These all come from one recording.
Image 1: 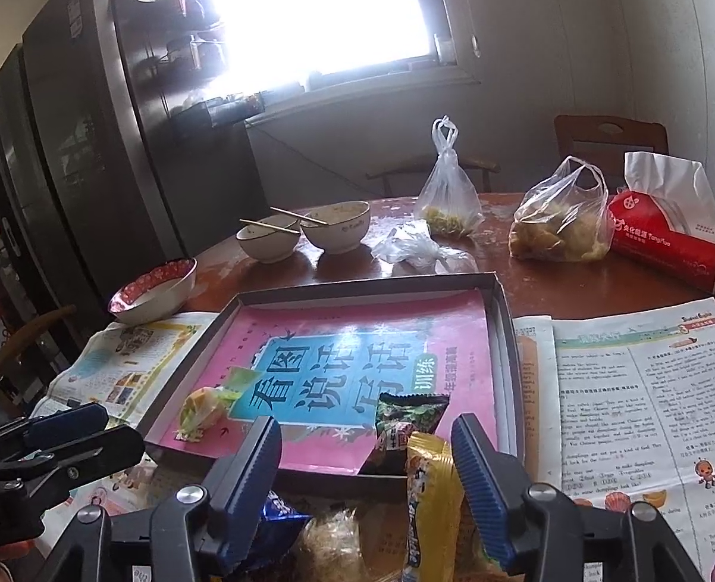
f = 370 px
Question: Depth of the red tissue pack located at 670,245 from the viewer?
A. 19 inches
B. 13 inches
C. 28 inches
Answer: B

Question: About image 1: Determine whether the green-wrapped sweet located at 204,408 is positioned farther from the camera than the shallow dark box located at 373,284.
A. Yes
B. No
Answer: B

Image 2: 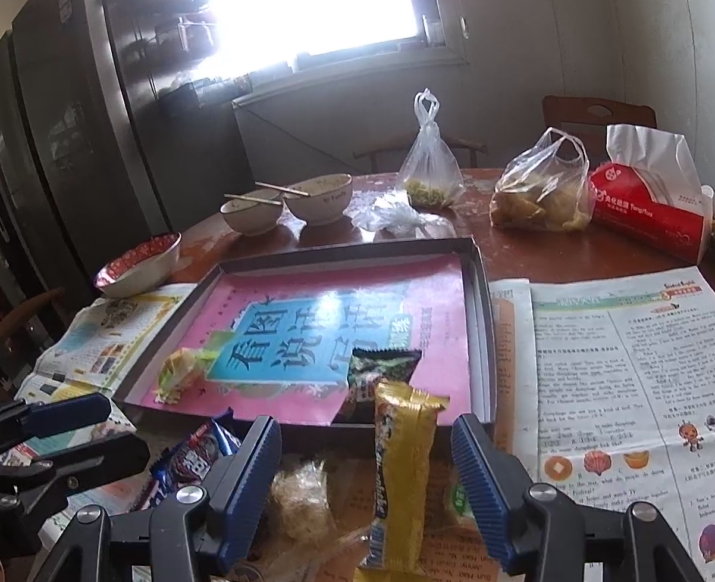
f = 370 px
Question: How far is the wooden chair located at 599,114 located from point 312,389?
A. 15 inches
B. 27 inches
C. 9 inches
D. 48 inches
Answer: D

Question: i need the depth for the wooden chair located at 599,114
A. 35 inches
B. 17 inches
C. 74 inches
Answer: A

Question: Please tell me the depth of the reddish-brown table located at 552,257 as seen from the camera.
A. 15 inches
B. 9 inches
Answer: A

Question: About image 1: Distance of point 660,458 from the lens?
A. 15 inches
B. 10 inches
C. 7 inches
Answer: C

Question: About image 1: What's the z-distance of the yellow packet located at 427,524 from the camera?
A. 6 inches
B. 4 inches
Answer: A

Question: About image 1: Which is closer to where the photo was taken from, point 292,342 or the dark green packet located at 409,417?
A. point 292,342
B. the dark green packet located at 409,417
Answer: B

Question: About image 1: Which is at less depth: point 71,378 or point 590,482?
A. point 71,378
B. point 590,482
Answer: B

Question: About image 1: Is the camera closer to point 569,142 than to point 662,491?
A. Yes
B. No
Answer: B

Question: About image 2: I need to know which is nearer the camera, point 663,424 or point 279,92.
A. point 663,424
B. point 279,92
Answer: A

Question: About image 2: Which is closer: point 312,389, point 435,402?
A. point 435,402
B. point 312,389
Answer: A

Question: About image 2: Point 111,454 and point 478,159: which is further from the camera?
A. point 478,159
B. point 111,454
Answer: A

